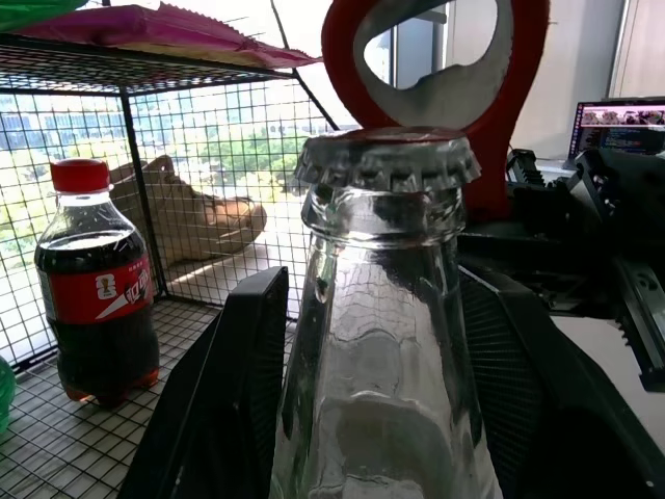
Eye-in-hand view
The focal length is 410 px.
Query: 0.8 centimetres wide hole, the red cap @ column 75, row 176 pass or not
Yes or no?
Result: no
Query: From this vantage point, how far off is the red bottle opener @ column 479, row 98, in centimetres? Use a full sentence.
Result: The red bottle opener @ column 479, row 98 is at a depth of 8.6 centimetres.
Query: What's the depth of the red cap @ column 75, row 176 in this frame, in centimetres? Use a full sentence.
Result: The distance from the camera to the red cap @ column 75, row 176 is 22.5 centimetres.
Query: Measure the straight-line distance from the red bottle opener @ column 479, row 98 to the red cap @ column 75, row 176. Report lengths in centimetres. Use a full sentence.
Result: Going straight from the red bottle opener @ column 479, row 98 to the red cap @ column 75, row 176 covers 22.4 centimetres.
